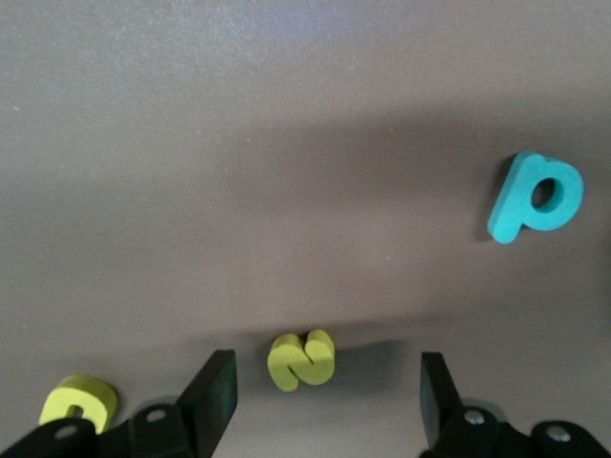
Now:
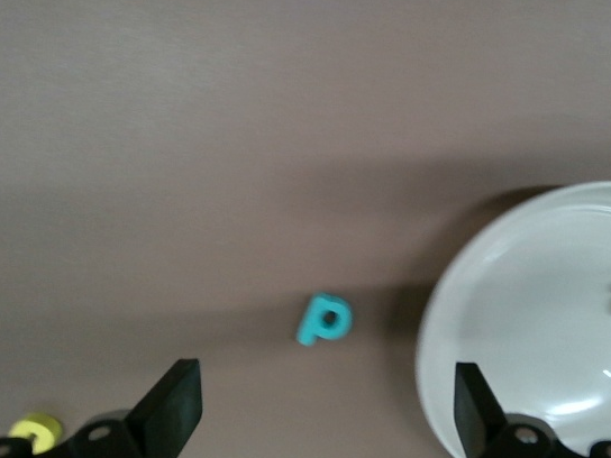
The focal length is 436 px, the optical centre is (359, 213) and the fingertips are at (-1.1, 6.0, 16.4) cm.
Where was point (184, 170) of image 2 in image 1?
out of view
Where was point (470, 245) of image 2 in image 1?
out of view
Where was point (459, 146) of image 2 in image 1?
out of view
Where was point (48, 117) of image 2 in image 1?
out of view
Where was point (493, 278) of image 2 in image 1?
out of view
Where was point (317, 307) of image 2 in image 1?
[527, 173]
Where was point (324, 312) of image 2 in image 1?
[537, 182]
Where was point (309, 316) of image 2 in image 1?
[511, 194]
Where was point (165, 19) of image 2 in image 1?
out of view
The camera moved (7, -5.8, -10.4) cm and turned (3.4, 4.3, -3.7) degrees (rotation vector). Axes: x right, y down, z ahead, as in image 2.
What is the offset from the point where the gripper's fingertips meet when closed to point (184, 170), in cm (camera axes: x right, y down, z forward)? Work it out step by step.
Same point in image 1: out of view, so can't triangulate
Estimated depth ≈ 23.4 cm
Right of the camera = (x − centre x) × depth / focal length = (184 − 359) × 23.4 / 436 = -9.4 cm
Down from the camera = (y − centre y) × depth / focal length = (170 − 213) × 23.4 / 436 = -2.3 cm
From the fingertips = (right, down, depth) − fingertips = (-9.4, -2.3, 23.4) − (-1.1, 6.0, 16.4) = (-8.3, -8.3, 7.0) cm
Between the fingers? no
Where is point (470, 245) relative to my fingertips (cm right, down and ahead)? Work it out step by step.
Same point in image 1: out of view, so can't triangulate
Estimated depth ≈ 22.7 cm
Right of the camera = (x − centre x) × depth / focal length = (470 − 359) × 22.7 / 436 = 5.8 cm
Down from the camera = (y − centre y) × depth / focal length = (245 − 213) × 22.7 / 436 = 1.7 cm
From the fingertips = (right, down, depth) − fingertips = (5.8, 1.7, 22.7) − (-1.1, 6.0, 16.4) = (6.9, -4.3, 6.3) cm
Between the fingers? no
